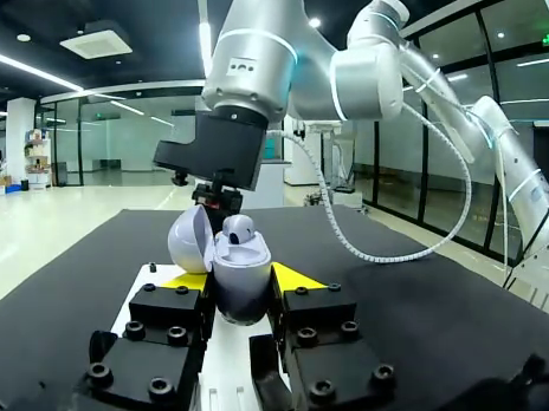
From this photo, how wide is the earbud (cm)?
1.6 cm
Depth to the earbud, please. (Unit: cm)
12.4 cm
